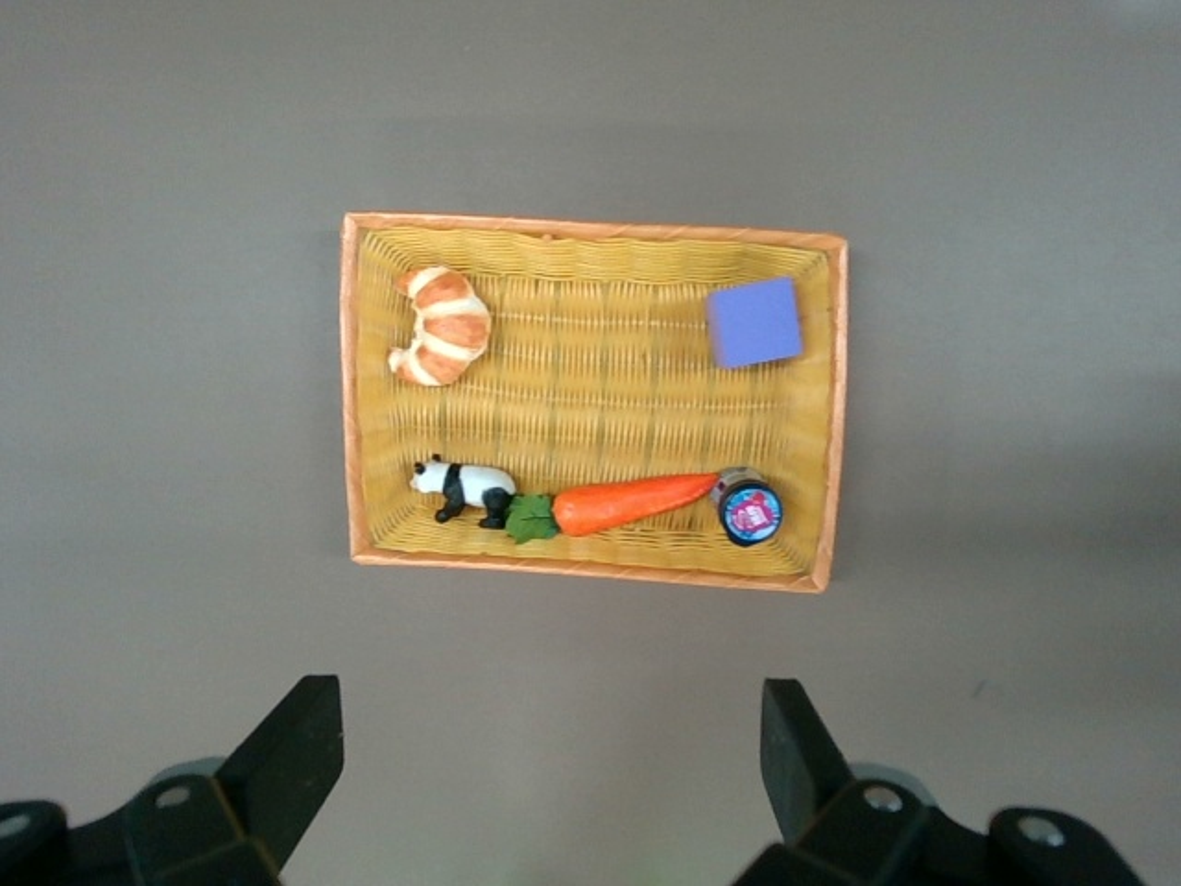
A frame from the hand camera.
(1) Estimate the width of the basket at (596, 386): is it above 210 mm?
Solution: yes
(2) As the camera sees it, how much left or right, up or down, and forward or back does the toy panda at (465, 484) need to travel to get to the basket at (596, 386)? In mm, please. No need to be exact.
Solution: 112 mm right / 85 mm up / 12 mm forward
